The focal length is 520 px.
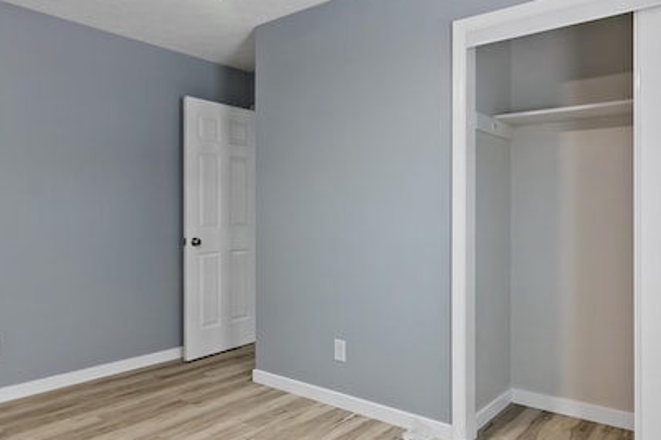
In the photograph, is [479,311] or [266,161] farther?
[266,161]

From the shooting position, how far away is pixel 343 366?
318 centimetres

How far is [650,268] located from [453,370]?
1.06 m

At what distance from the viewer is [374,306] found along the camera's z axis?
3049 millimetres

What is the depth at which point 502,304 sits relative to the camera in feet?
10.4

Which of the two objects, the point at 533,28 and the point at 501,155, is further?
the point at 501,155

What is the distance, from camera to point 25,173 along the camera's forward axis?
11.6 feet

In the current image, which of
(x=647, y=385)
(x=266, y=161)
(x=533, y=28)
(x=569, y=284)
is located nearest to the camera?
(x=647, y=385)

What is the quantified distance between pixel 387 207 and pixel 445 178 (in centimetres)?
40

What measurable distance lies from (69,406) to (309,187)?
6.68ft

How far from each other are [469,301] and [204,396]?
1865 millimetres

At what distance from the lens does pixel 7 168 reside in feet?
11.3

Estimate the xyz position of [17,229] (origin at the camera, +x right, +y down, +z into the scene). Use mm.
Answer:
(-2028, 67, 3466)

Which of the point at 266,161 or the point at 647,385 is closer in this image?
the point at 647,385

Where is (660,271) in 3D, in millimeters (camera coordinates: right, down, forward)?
(1346, 212, 2082)

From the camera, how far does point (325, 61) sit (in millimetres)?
3355

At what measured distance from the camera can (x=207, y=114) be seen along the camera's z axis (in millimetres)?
4433

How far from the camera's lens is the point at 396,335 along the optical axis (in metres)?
2.94

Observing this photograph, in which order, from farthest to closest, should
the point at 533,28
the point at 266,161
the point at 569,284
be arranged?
1. the point at 266,161
2. the point at 569,284
3. the point at 533,28

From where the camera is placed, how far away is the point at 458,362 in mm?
2660

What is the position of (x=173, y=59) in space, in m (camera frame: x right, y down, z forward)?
(-1.26, -1.27, 4.36)

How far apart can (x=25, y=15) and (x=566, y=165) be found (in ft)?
11.6

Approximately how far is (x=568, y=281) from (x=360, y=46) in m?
1.86
